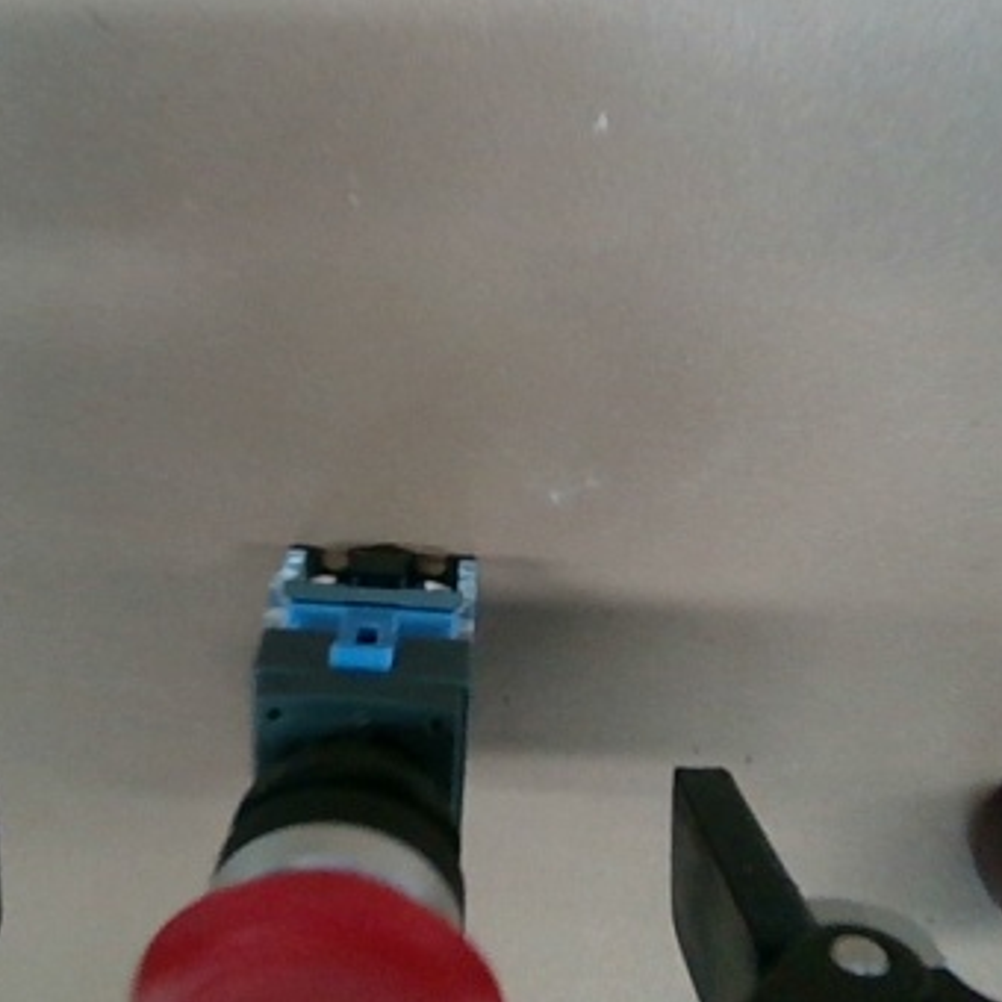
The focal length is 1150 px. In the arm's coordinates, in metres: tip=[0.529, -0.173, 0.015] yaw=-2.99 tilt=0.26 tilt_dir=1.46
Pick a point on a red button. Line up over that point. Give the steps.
Red button: at (307, 965)
Where the gripper would land: (360, 693)
Offset right in the image ≈ 0.004 m
Offset up in the image ≈ 0.024 m, ignoring height (the point only appears below the landing spot because of the viewpoint)
Image right, in the arm's axes = (cos(yaw), sin(yaw)) = (cos(-2.99), sin(-2.99)) = (-0.989, -0.151)
Image up, in the arm's axes = (-sin(yaw), cos(yaw)) = (0.151, -0.989)
Move = offset right × image right + offset up × image up = 0.004 × (-0.989, -0.151) + 0.024 × (0.151, -0.989) = (0.000, -0.024) m
Goal = tip + move = (0.529, -0.173) + (0.000, -0.024) = (0.529, -0.197) m
Length of the move = √(0.000² + (-0.024)²) = 0.024 m
Lined up before moving (within 0.02 m)? 0.024 ≥ 0.02, so no
